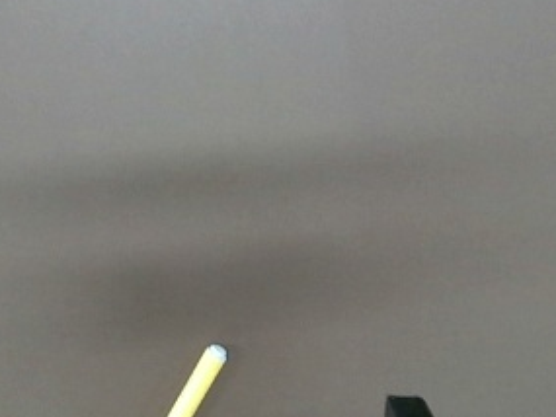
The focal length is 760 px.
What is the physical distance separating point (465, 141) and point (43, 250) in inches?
11.88

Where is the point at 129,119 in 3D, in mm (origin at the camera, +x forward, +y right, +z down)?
(507, -101, -61)

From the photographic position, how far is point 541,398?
57.9 cm

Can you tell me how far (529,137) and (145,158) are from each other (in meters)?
0.263

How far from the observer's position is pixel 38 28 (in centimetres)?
48.7

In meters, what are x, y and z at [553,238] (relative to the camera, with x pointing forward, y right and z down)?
(0.549, 0.190, 0.020)

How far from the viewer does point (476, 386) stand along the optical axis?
573mm

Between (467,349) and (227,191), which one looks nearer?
(227,191)

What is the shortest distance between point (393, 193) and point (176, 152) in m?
0.152

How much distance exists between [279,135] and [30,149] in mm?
172

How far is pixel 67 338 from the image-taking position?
0.543m

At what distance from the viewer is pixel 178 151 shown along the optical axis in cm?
51.5

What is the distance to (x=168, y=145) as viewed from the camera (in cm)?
51.3

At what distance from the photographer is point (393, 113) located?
51.9 centimetres

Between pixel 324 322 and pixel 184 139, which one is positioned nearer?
pixel 184 139

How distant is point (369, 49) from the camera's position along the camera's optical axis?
19.96 inches

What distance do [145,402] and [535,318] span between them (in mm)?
285

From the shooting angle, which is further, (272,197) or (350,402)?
(350,402)

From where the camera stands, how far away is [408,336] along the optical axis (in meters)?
0.560

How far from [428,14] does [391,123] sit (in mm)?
77

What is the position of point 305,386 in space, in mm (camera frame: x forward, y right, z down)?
(564, 18, 127)
